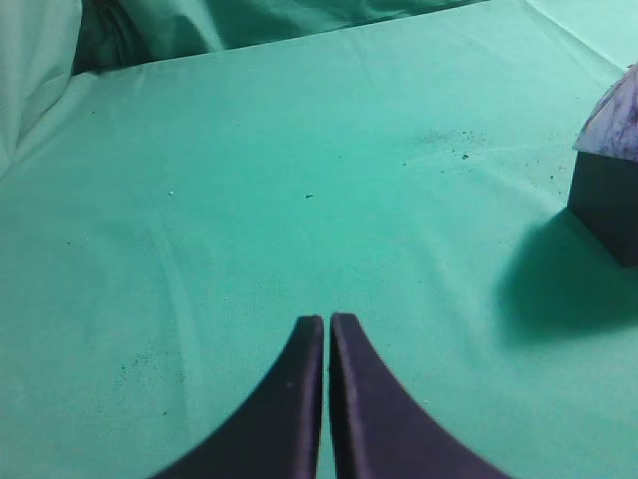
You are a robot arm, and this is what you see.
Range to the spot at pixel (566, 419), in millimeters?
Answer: It's about 229 millimeters away.
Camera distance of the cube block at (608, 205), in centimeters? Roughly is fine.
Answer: 29 centimeters from the camera.
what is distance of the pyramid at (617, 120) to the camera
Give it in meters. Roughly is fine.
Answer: Maybe 0.26 meters.
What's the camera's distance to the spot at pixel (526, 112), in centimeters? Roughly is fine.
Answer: That's 44 centimeters.
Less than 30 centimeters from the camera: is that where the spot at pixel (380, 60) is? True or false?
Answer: false
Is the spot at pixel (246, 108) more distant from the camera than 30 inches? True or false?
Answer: false
